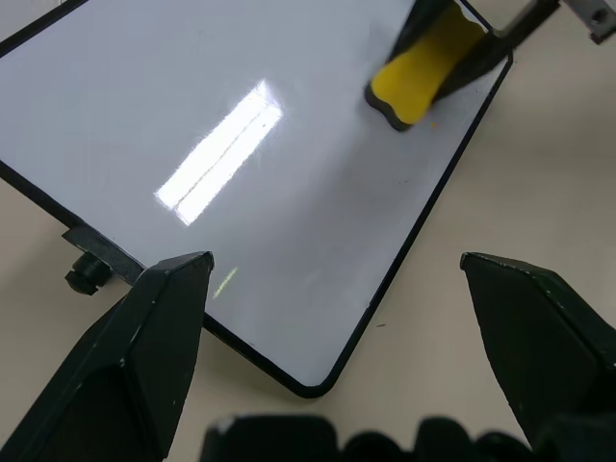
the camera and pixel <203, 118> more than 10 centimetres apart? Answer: Yes.
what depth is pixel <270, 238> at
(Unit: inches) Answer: Its depth is about 6.6 inches.
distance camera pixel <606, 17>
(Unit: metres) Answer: Approximately 0.159 metres.
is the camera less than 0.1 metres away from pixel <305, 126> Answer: No.
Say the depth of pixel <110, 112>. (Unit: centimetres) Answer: 14.7 centimetres or so.
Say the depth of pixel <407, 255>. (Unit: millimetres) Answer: Its depth is about 216 millimetres.
